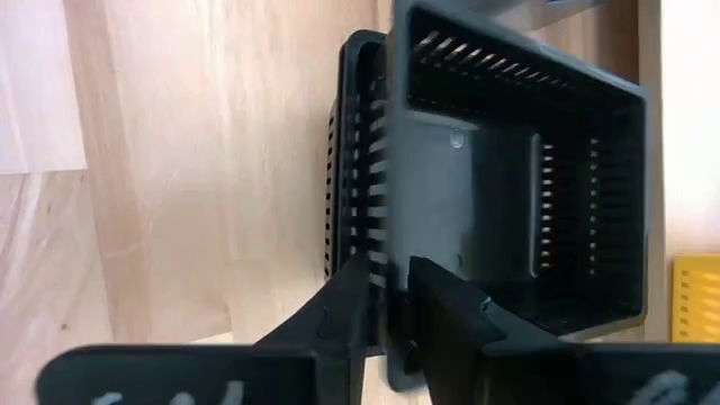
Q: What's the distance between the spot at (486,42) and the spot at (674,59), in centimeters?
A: Looks like 18.6cm.
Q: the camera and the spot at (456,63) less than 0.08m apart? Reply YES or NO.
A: NO
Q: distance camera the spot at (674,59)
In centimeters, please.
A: 22.7cm or so.
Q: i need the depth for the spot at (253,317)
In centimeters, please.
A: 17.5cm or so.
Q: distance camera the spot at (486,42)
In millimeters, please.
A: 128mm, roughly.
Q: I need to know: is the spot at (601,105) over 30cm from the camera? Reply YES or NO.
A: NO
